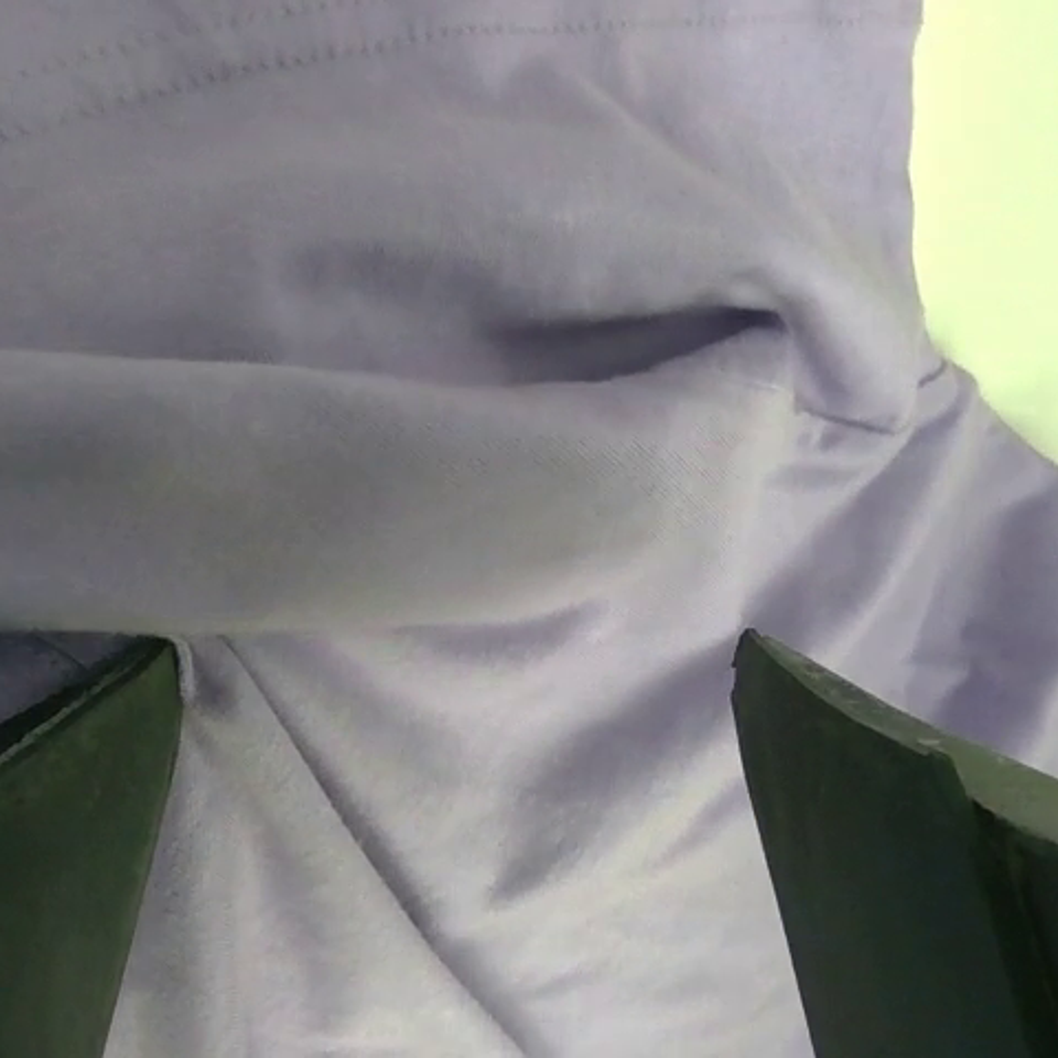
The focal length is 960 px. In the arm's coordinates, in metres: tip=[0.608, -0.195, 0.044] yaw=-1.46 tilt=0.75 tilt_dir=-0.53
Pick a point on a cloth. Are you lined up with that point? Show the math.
Cloth: at (446, 730)
Where the gripper would land, going straight down: (430, 631)
Error right in the image: about 0.003 m
Error up in the image: about -0.018 m
Image right, in the arm's axes = (cos(yaw), sin(yaw)) = (cos(-1.46), sin(-1.46)) = (0.111, -0.994)
Image up, in the arm's axes = (-sin(yaw), cos(yaw)) = (0.994, 0.111)
Move = error right * image right + error up * image up = 0.003 * (0.111, -0.994) + (-0.018) * (0.994, 0.111) = (-0.018, -0.005) m
Target = tip + move = (0.608, -0.195) + (-0.018, -0.005) = (0.590, -0.200) m
Length of the move = sqrt((-0.018)^2 + (-0.005)^2) = 0.019 m
Lined up (within 0.02 m)? 0.019 < 0.02, so yes
